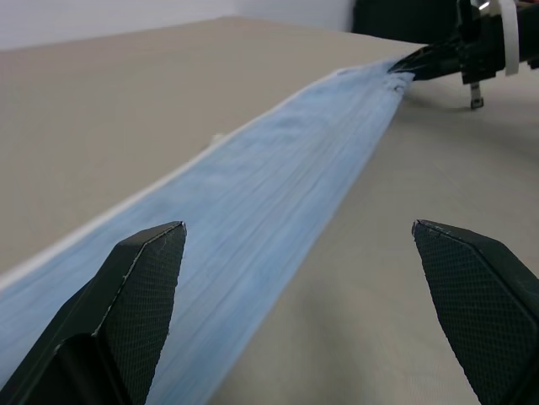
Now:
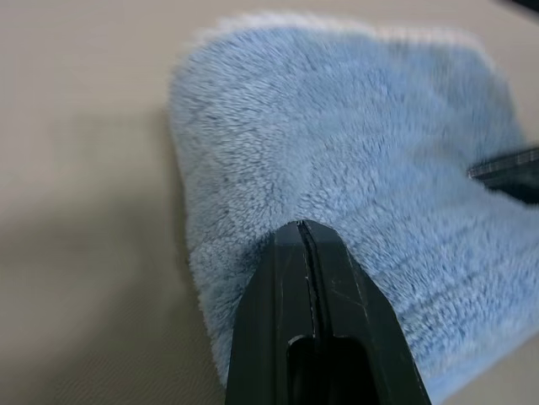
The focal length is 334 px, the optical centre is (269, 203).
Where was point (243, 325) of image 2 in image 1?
on the gripper
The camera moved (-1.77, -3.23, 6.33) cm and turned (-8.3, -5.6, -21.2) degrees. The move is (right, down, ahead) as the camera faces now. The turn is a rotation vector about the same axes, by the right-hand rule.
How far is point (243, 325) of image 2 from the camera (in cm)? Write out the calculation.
Match in image 1: it moves with the camera, so can't triangulate
Estimated depth ≈ 6.2 cm
